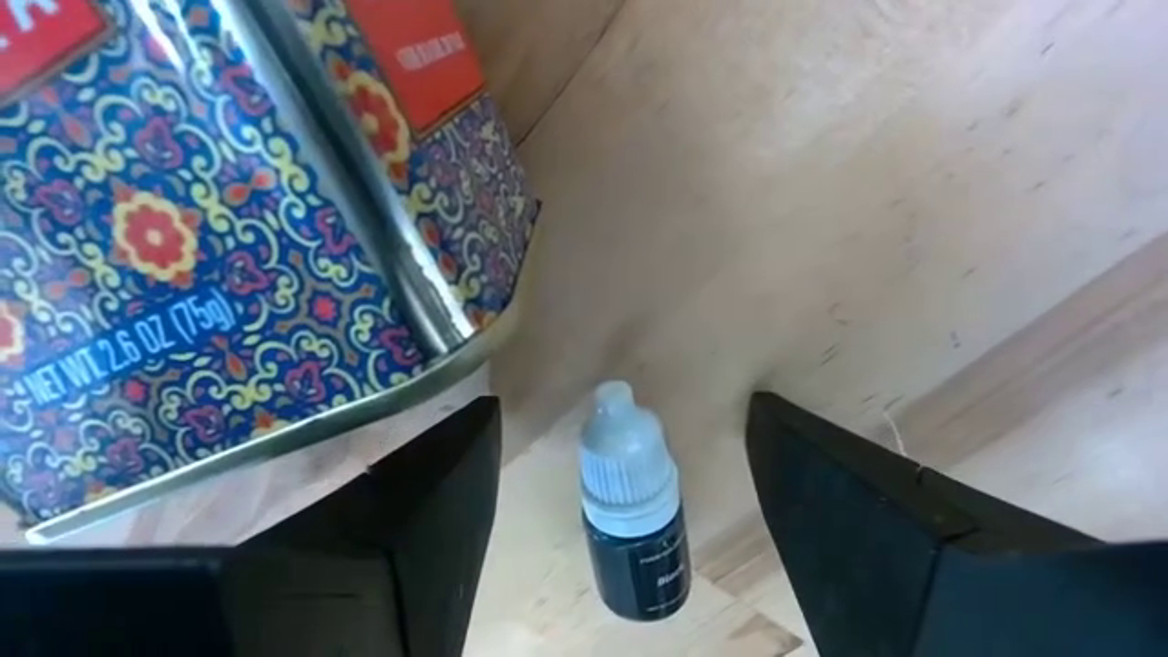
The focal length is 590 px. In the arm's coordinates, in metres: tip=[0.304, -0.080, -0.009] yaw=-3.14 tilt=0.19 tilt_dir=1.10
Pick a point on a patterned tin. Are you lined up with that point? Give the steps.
Patterned tin: at (221, 239)
Going straight down, the gripper lands at: (639, 428)
Offset right in the image ≈ -0.037 m
Offset up in the image ≈ 0.052 m
Image right, in the arm's axes = (cos(yaw), sin(yaw)) = (cos(-3.14), sin(-3.14)) = (-1.000, -0.002)
Image up, in the arm's axes = (-sin(yaw), cos(yaw)) = (0.002, -1.000)
Move = offset right × image right + offset up × image up = -0.037 × (-1.000, -0.002) + 0.052 × (0.002, -1.000) = (0.037, -0.052) m
New position = tip + move = (0.304, -0.080) + (0.037, -0.052) = (0.341, -0.132) m
Length of the move = √(0.037² + (-0.052)²) = 0.064 m
Lined up (within 0.02 m)? 0.064 ≥ 0.02, so no
